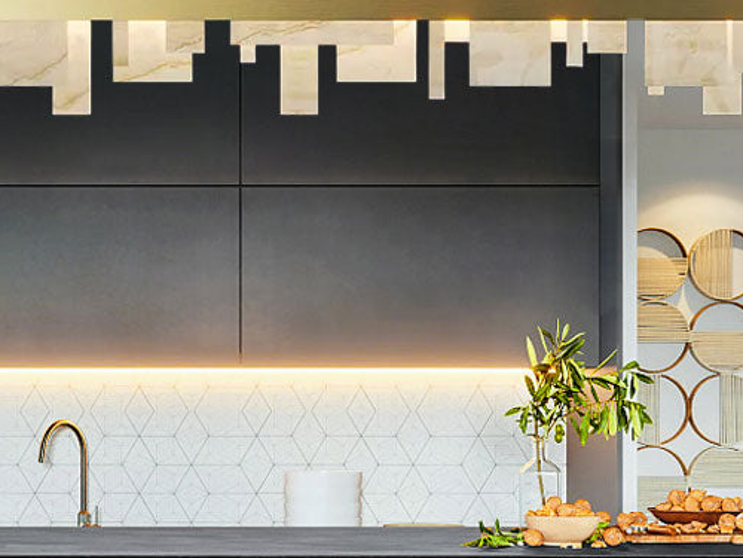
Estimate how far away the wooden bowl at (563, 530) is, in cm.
333.4
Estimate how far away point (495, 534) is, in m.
3.36
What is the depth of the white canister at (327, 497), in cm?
506.6
